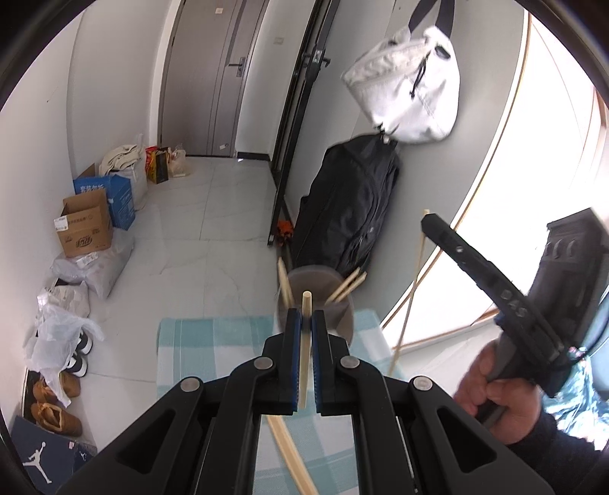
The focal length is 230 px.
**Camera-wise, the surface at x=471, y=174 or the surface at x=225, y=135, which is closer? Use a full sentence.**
Comparing how far the surface at x=471, y=174 and the surface at x=225, y=135 are from the camera, the nearer is the surface at x=471, y=174.

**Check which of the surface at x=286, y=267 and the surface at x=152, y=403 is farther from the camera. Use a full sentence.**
For the surface at x=286, y=267 versus the surface at x=152, y=403, the deeper object is the surface at x=286, y=267.

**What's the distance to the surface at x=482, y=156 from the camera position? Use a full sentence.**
The image puts the surface at x=482, y=156 at a depth of 11.8 in.

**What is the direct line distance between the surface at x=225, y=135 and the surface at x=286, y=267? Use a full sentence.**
The real-world distance between the surface at x=225, y=135 and the surface at x=286, y=267 is approximately 68.9 in.

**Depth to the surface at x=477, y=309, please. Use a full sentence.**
The range from the camera to the surface at x=477, y=309 is 34.3 in.

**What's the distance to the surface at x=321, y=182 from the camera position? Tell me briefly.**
The surface at x=321, y=182 is at a depth of 24.0 in.

